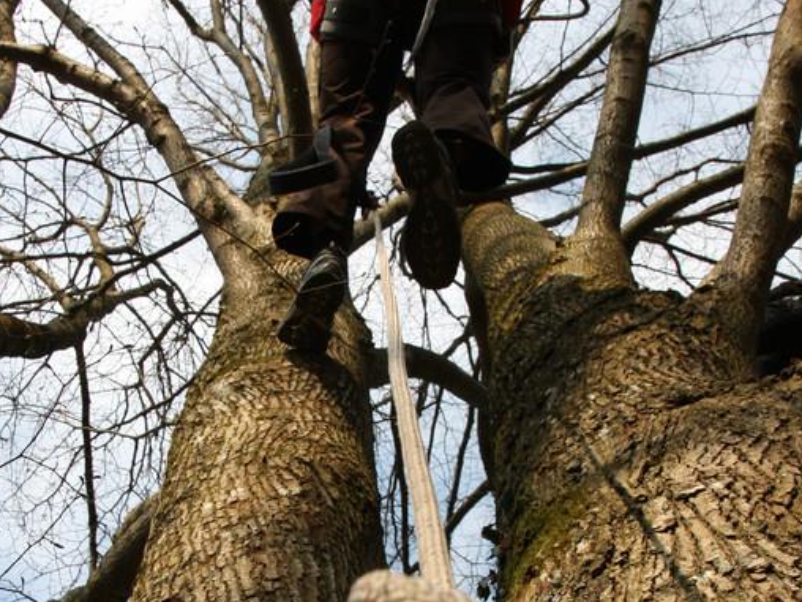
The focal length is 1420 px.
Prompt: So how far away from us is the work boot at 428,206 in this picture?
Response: 2.22 m or so.

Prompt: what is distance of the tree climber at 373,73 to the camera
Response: Estimated at 2.47 m.

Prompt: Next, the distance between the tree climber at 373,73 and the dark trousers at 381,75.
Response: Roughly 0.03 m in a straight line.

